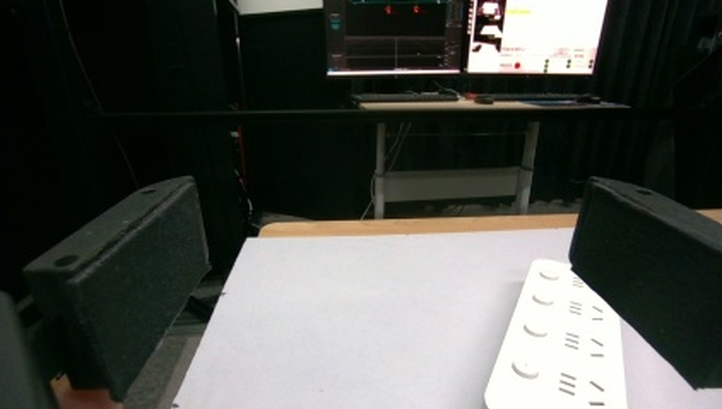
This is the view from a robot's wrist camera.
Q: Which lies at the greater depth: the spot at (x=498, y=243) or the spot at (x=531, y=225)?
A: spot at (x=531, y=225)
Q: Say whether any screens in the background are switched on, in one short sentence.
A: Yes, the screens in the background are lit.
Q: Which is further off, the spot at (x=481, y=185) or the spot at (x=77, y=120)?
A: spot at (x=481, y=185)
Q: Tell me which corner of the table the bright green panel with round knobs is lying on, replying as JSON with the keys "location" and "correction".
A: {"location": "the right side of the table, partly behind the right gripper finger", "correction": "The panel with round features is white, not bright green."}
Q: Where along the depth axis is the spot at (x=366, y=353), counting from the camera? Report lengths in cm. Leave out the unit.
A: 27.4
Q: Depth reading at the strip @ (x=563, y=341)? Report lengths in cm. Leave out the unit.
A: 24.1
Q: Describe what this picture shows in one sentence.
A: Two dark gripper fingers reach over a table with a white surface and a slotted white panel on it, while a desk with lit screens stands against dark curtains in the background.
